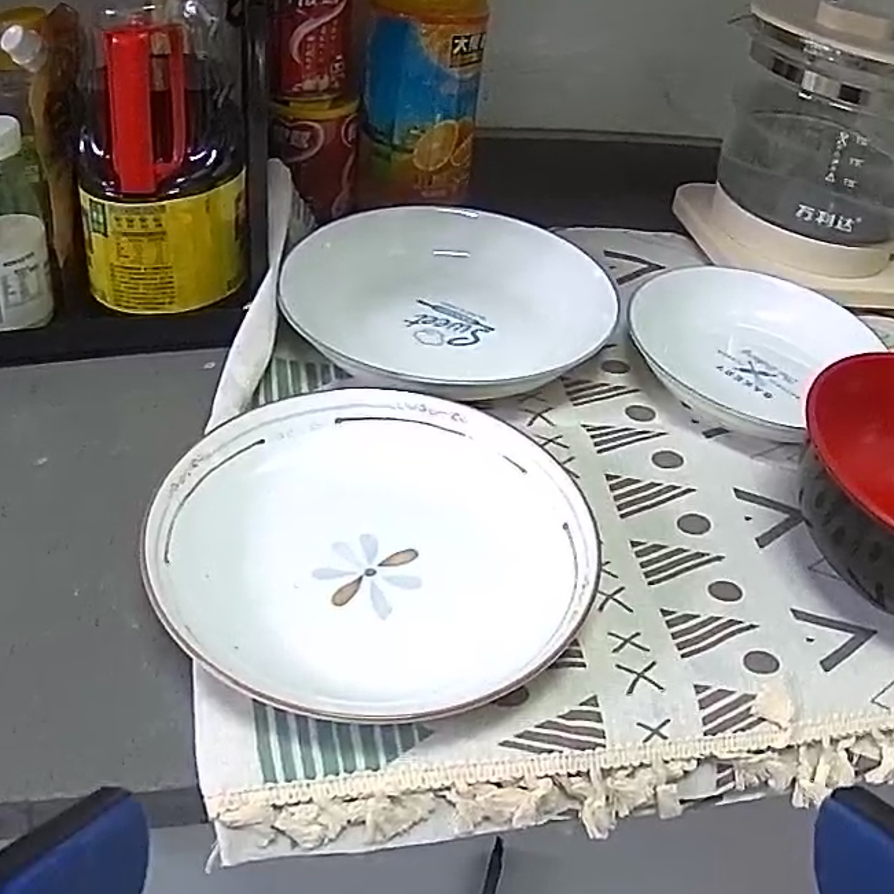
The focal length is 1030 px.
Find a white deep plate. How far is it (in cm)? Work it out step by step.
Position in the image: (449, 302)
Endpoints: (280, 276), (618, 326)
Span in the image = sqrt((618 - 280)^2 + (326 - 276)^2) = 342 px
Physical span ≈ 19.9 cm
Depth = focal length * physical span / span in the image = 1030 * 19.9 / 342 = 59.9 cm
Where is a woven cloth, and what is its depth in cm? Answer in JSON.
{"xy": [714, 625], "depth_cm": 46.7}
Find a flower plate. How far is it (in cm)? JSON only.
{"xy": [374, 555], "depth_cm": 46.6}
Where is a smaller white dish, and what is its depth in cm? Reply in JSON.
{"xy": [736, 350], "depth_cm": 62.6}
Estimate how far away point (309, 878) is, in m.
0.478
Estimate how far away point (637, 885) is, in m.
0.573
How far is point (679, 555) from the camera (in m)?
0.497
